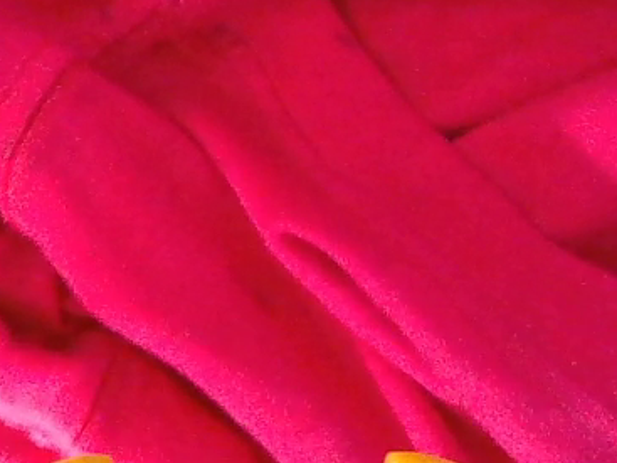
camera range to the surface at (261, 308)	4.9in
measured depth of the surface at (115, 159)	4.7in
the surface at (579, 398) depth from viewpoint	4.5in
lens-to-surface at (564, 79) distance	4.5in
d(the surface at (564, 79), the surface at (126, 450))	4.0in
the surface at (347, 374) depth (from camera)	5.0in
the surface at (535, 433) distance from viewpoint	4.5in
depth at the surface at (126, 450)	4.7in
